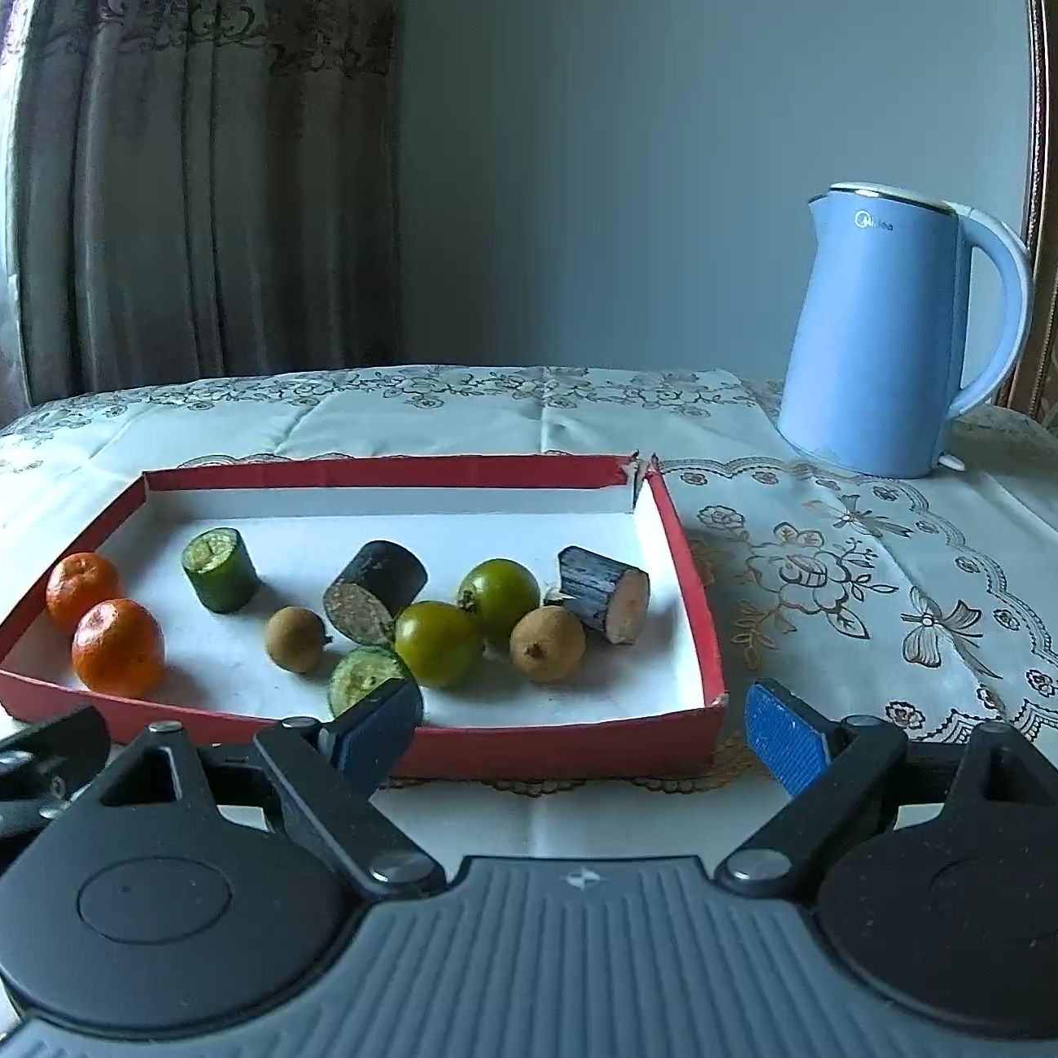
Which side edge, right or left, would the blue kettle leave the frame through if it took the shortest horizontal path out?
right

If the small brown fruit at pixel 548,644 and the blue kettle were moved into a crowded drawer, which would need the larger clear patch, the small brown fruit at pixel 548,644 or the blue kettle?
the blue kettle

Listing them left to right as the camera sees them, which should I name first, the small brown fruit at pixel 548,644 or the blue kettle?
the small brown fruit

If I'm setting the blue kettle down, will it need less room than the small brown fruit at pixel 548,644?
no

